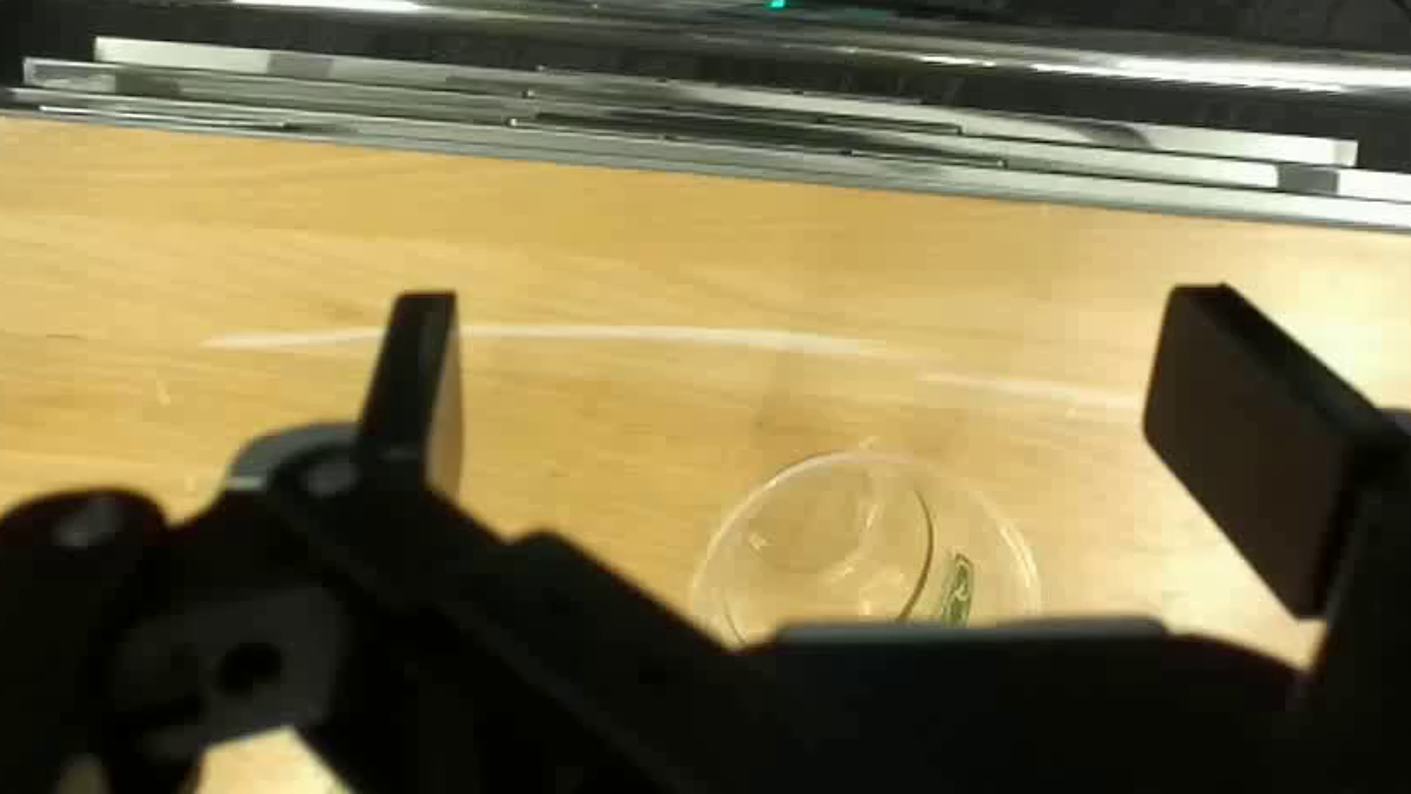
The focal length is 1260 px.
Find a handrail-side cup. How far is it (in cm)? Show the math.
Pixel: (844, 543)
Edges: (705, 552), (1014, 527)
Size in pixels = sqrt((1014 - 705)^2 + (552 - 527)^2) = 310 px
True size: about 11.0 cm
Distance = focal length * true size / size in pixels = 1260 * 11.0 / 310 = 44.7 cm
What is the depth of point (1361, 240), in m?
0.432
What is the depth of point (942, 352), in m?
0.438
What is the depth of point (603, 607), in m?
0.091
